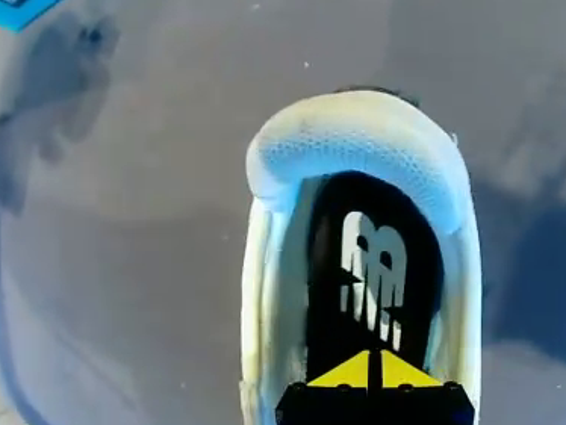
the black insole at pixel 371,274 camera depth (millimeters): 129
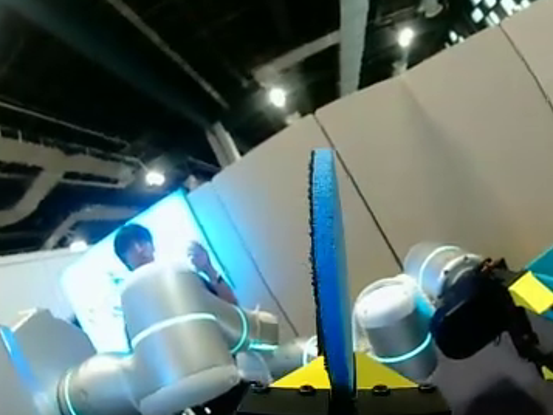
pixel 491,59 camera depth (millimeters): 1617
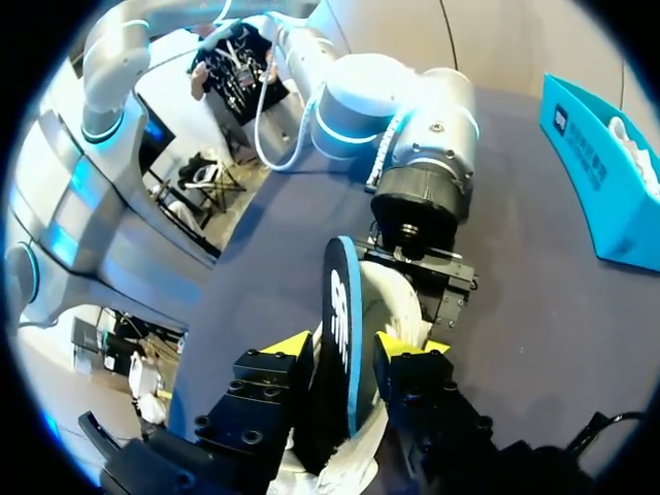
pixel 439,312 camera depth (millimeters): 172
